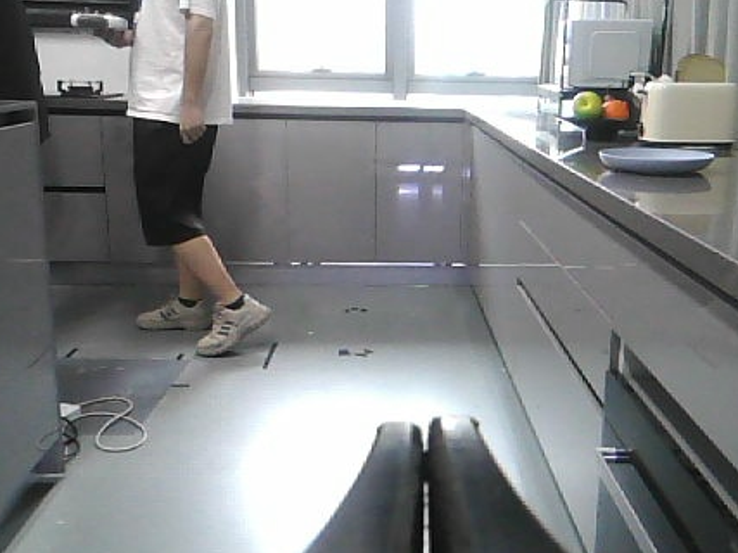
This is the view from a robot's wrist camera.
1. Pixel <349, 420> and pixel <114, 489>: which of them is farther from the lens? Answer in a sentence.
That would be pixel <349, 420>.
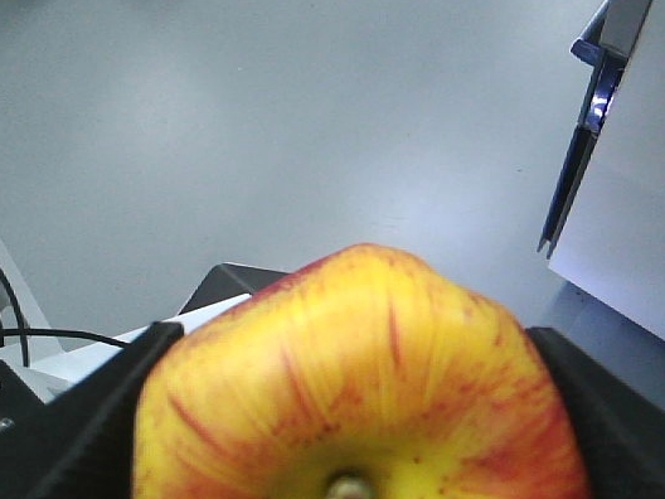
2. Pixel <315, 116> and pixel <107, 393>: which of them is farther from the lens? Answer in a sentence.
That would be pixel <315, 116>.
